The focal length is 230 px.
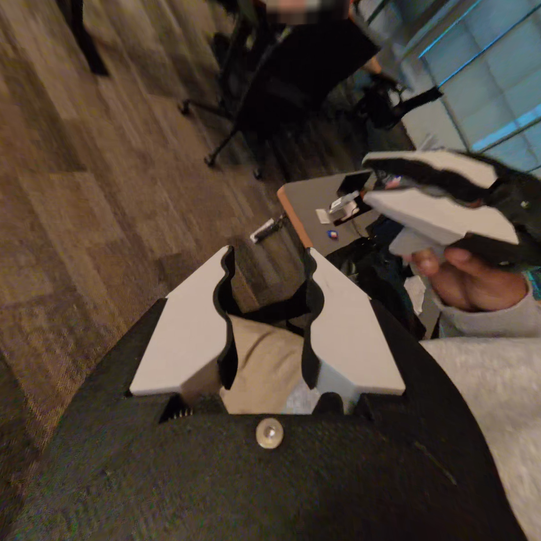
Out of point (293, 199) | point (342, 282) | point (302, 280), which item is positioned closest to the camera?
point (342, 282)

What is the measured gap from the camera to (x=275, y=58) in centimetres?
107.8

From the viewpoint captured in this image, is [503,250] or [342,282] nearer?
[342,282]

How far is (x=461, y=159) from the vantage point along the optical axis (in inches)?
6.72

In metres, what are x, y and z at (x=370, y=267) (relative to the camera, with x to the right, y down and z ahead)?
(0.289, -0.009, 0.674)

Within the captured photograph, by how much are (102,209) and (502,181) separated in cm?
135.2

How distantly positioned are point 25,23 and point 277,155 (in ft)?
5.090

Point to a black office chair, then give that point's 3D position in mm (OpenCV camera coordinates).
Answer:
(281, 94), at (60, -966, 1300)

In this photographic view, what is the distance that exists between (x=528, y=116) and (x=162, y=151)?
5962 mm

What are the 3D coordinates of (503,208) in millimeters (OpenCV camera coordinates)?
(165, -43, 164)

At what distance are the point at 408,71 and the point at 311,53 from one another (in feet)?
17.805

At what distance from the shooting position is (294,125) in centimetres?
154.1

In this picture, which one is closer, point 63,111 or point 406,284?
point 406,284

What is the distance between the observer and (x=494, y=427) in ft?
0.525

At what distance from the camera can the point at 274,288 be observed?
156.6 cm

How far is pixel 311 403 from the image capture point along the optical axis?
0.226 metres

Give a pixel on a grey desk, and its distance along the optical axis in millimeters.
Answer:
[305, 200], 731 millimeters

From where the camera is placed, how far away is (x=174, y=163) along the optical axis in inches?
55.69

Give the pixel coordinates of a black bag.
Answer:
(372, 275)

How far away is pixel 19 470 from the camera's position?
2.389 feet
